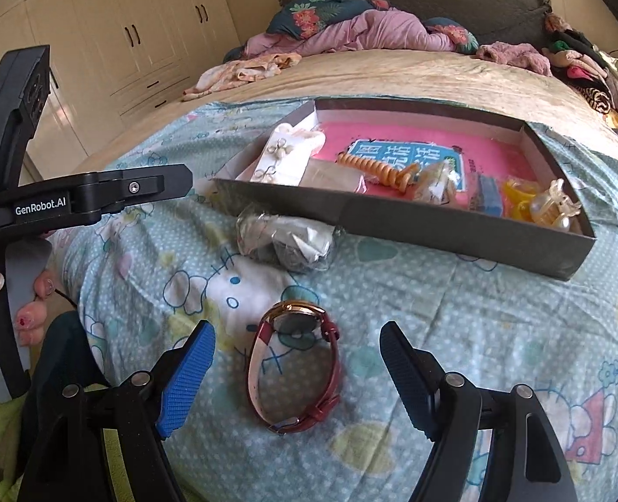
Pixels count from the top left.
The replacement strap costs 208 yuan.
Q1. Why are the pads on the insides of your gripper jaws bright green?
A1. They're blue, not green.

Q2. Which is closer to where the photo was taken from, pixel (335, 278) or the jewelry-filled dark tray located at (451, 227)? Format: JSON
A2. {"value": "jewelry-filled dark tray located at (451, 227)"}

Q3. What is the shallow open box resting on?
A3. A light blue patterned sheet on the bed.

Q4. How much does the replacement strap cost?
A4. The replacement strap costs 208 yuan.

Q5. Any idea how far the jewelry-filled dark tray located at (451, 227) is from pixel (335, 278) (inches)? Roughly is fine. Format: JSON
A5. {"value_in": 3}

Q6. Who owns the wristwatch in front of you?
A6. I can't tell from the photo who owns the watch.

